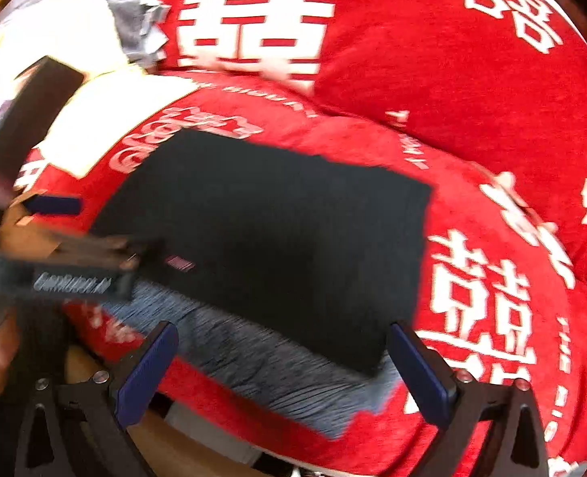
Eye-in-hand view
Looking at this photo, is the surface at (231,96) farther from the camera than the surface at (160,178)?
a: Yes b: No
Answer:
a
Where along the depth axis is the surface at (352,137), counting from the camera?
a: 0.197 meters b: 0.101 meters c: 0.052 meters d: 0.383 meters
Answer:
d
Identify the one closer to the camera: the surface at (364,428) or the surface at (492,233).
a: the surface at (364,428) b: the surface at (492,233)
Answer:
a
So how far is the surface at (160,178) from the surface at (484,280)?
a: 0.244 meters b: 0.841 meters c: 0.369 meters d: 0.557 meters
Answer:
c
in the picture how much farther away the surface at (225,62) is than the surface at (484,280)
a: 0.217 meters b: 0.655 meters c: 0.377 meters d: 1.138 meters
Answer:
a
I need the actual distance from the surface at (352,137) to the surface at (225,62), not the on-screen one.
a: 0.158 meters b: 0.763 meters c: 0.347 meters
Answer:
c
